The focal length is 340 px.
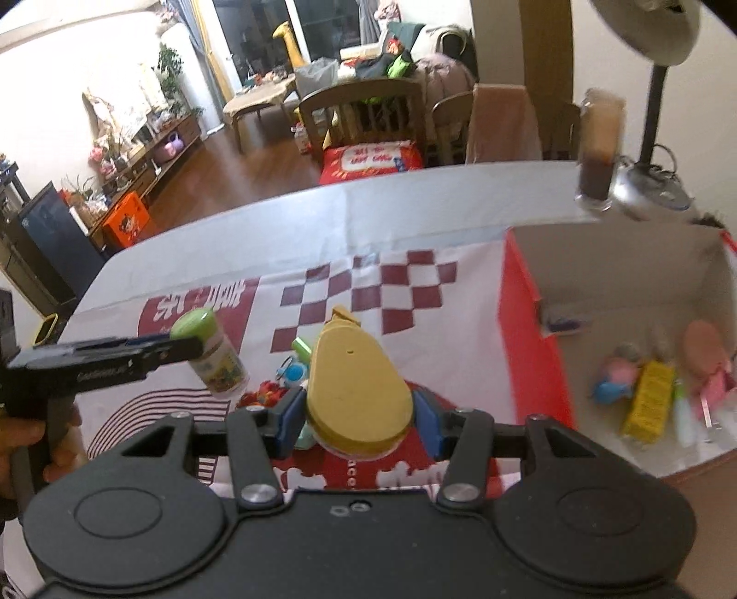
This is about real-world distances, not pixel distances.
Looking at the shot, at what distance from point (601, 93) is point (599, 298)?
0.927 feet

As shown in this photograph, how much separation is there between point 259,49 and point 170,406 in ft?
15.630

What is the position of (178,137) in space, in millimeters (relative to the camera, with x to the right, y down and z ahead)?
(-2111, -2036, 3160)

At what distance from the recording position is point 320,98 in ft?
3.454

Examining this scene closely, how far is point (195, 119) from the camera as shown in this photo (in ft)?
11.403

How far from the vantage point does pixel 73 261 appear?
67.19 inches

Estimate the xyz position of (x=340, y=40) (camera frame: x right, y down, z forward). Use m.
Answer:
(-0.276, -3.533, 3.381)

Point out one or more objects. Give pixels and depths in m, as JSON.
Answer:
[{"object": "red box", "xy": [529, 350], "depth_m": 0.219}, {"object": "yellow case", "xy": [357, 392], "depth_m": 0.132}]

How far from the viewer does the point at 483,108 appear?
748 mm

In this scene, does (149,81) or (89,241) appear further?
(149,81)

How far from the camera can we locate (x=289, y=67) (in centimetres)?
347.3

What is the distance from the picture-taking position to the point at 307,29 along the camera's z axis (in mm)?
3241

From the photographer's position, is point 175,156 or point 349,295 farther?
point 175,156

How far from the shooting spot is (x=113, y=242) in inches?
83.58

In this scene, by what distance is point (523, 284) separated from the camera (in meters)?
0.225

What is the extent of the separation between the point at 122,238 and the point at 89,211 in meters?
0.378

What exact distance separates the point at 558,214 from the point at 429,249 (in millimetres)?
203

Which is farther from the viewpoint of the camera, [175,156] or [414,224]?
[175,156]
